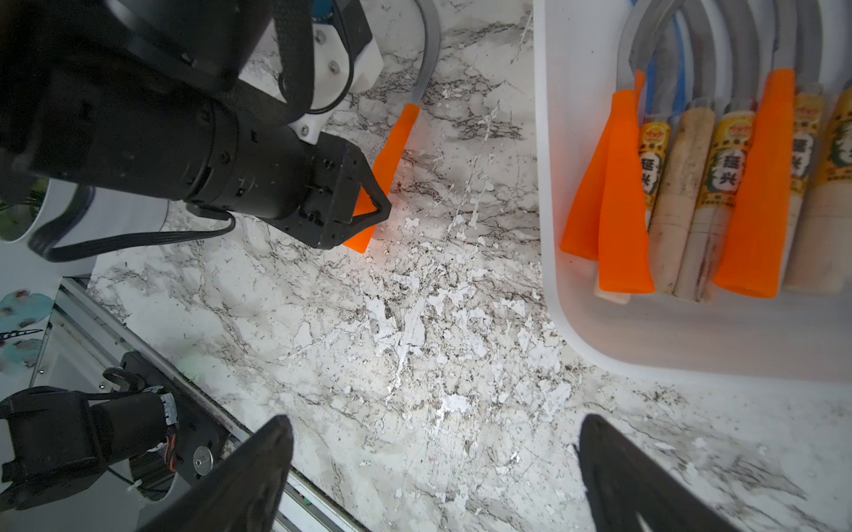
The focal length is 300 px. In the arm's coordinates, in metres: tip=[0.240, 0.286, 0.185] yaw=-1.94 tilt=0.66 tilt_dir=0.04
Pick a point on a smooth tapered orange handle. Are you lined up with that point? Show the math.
Smooth tapered orange handle: pixel (750, 270)
Spot straight below the gripper: (488, 352)
Error right in the picture ≈ 0.165 m
Error up in the picture ≈ 0.059 m
Picture right, in the arm's axes = (cos(yaw), sin(yaw)) = (cos(-1.94), sin(-1.94)) = (-0.361, -0.933)
Picture up, in the arm's axes = (-sin(yaw), cos(yaw)) = (0.933, -0.361)
Move = error right · picture right + error up · picture up = 0.165 · (-0.361, -0.933) + 0.059 · (0.933, -0.361) = (-0.005, -0.175) m
Goal = tip + move = (0.240, 0.286) + (-0.005, -0.175) = (0.235, 0.111) m
Distance to move = √((-0.005)² + (-0.175)²) = 0.175 m
Lined up (within 0.02 m)? 0.175 ≥ 0.02, so no
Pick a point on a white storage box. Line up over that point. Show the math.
White storage box: pixel (661, 338)
Spot straight below the gripper: (488, 352)
Error right in the picture ≈ 0.129 m
Error up in the picture ≈ 0.017 m
Picture right, in the arm's axes = (cos(yaw), sin(yaw)) = (cos(-1.94), sin(-1.94)) = (-0.361, -0.933)
Picture up, in the arm's axes = (-sin(yaw), cos(yaw)) = (0.933, -0.361)
Move = error right · picture right + error up · picture up = 0.129 · (-0.361, -0.933) + 0.017 · (0.933, -0.361) = (-0.031, -0.126) m
Goal = tip + move = (0.240, 0.286) + (-0.031, -0.126) = (0.209, 0.160) m
Distance to move = √((-0.031)² + (-0.126)²) = 0.130 m
Lined up before the move (within 0.02 m)? 0.130 ≥ 0.02, so no
